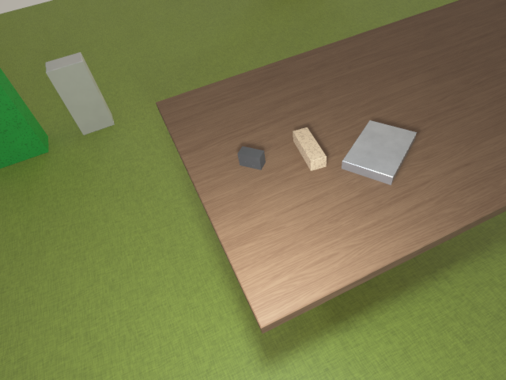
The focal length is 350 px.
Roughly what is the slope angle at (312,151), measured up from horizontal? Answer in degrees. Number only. 0
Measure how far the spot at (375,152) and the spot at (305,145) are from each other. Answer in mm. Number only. 167
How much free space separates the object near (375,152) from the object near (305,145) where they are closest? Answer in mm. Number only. 37
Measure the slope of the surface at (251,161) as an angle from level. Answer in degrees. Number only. 89
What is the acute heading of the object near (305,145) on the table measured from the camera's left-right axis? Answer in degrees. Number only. 74
